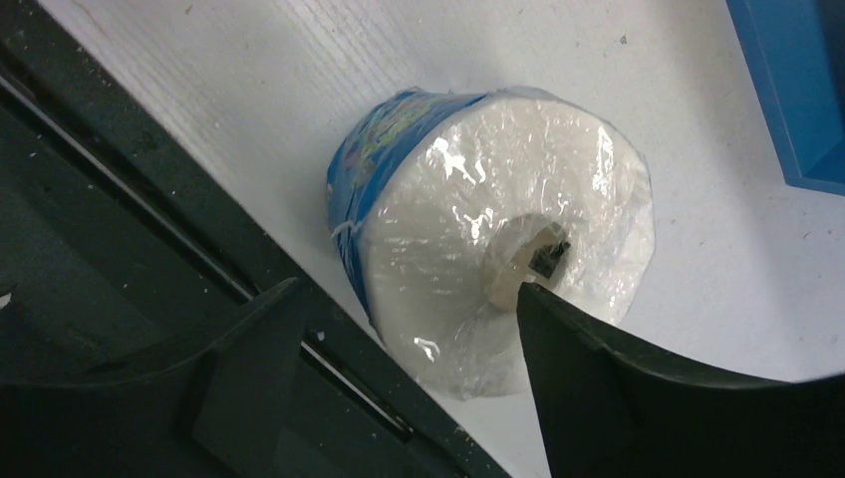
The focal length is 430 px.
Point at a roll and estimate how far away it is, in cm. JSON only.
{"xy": [491, 189], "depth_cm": 13.3}
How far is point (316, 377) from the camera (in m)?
0.253
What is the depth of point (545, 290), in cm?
13.6
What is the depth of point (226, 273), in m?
0.219
